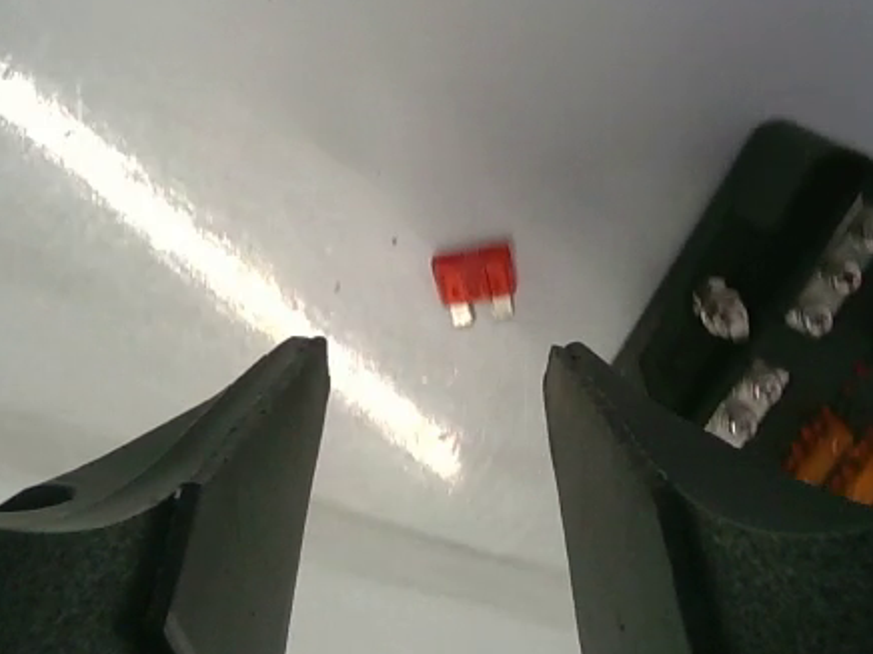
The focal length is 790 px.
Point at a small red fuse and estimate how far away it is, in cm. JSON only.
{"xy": [477, 275], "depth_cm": 18.9}
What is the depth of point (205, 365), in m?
0.202
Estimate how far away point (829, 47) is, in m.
0.171
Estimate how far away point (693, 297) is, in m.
0.178
